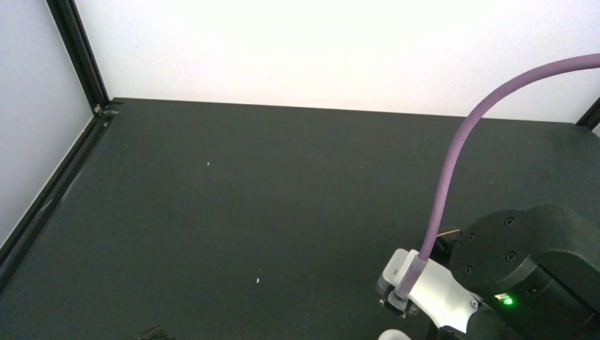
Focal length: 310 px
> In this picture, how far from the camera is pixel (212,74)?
The z-distance from the camera to pixel (212,74) is 0.639 m.
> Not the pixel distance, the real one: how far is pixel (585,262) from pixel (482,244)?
The actual distance between pixel (585,262) and pixel (482,244) is close to 0.048 m.
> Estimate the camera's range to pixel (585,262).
The z-distance from the camera to pixel (585,262) is 0.141 m.
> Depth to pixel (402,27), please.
The estimated depth of pixel (402,27) from the camera is 0.602 m.
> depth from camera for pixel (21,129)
The scene depth at pixel (21,129) is 0.456 m.
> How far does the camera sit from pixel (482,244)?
Looking through the camera, pixel (482,244) is about 0.182 m away.
